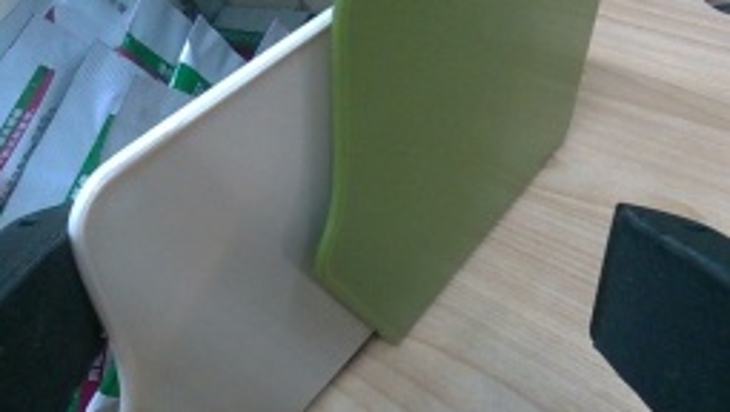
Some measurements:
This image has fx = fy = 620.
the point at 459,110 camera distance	15 cm
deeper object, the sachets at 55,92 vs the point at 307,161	The sachets at 55,92
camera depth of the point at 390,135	13 cm
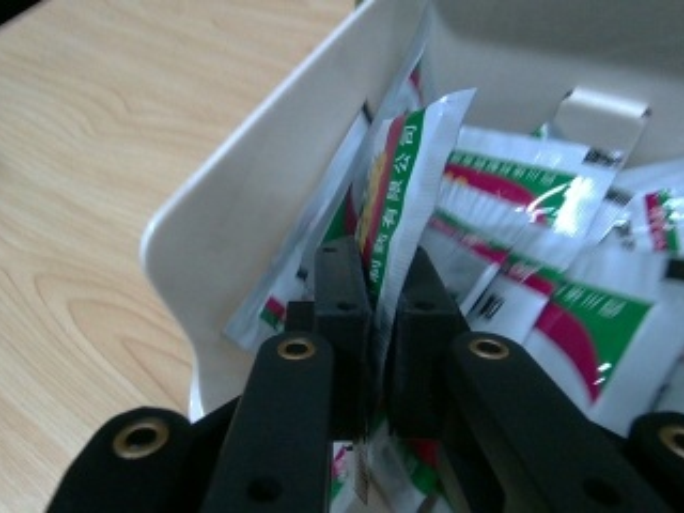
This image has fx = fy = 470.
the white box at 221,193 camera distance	10 cm
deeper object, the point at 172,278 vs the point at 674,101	The point at 674,101
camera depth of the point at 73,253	23 cm
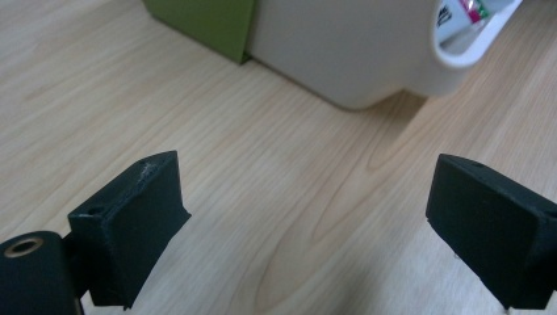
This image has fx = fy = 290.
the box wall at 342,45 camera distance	14 cm
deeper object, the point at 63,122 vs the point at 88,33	The point at 88,33
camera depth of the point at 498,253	6 cm
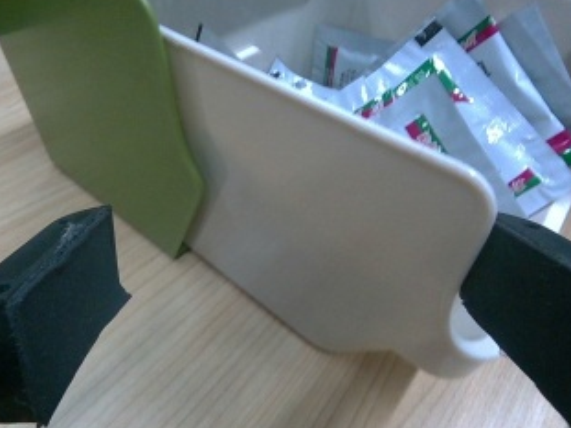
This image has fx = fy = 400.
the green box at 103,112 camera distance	16 cm
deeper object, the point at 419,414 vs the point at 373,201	The point at 419,414
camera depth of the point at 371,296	11 cm
